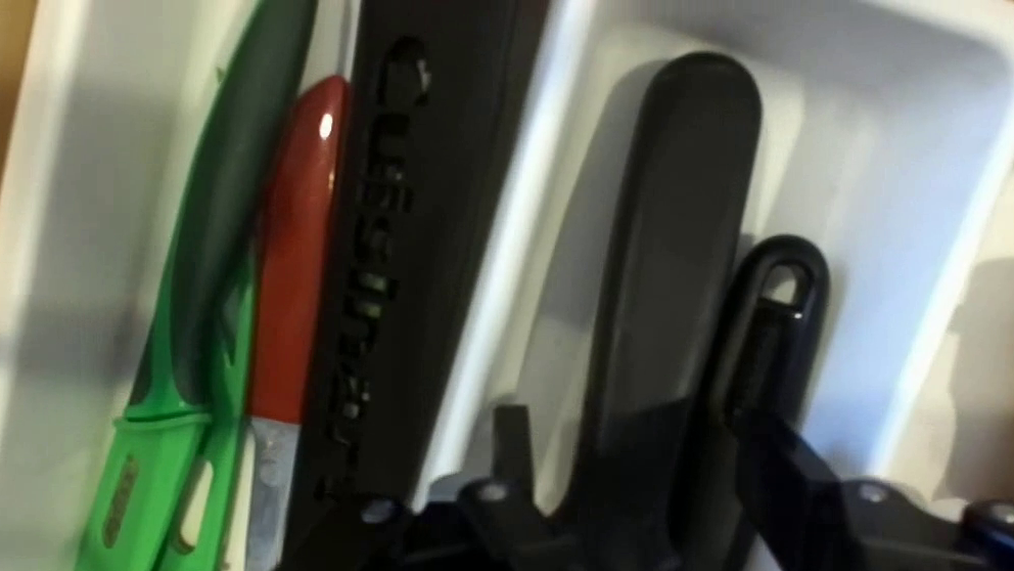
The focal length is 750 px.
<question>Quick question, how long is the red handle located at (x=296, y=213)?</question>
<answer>about 8 centimeters</answer>
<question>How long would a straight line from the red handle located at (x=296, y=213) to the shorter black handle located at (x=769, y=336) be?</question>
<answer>about 12 centimeters</answer>
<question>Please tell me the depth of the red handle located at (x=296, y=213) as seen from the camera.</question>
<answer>about 19 centimeters</answer>
